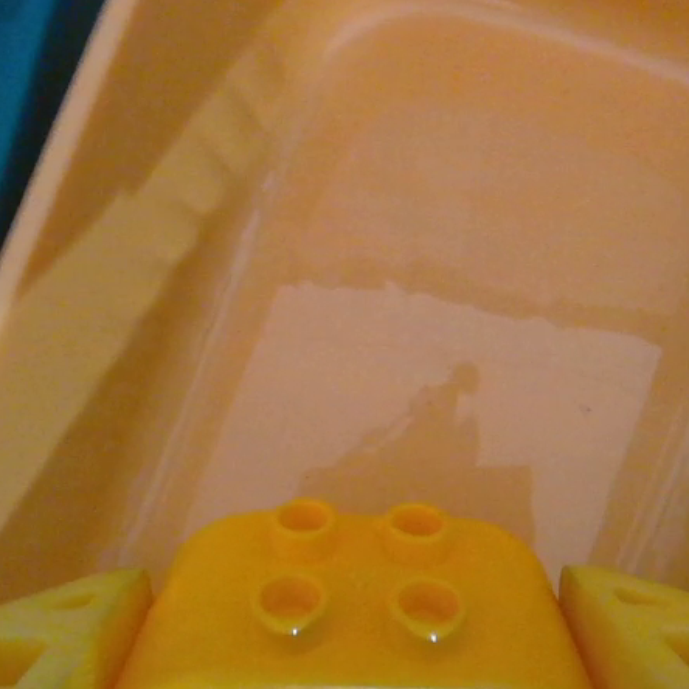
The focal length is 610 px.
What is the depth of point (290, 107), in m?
0.165
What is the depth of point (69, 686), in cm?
5.9
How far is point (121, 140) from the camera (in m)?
0.118
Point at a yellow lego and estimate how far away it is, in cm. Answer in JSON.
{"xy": [304, 621], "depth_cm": 6.5}
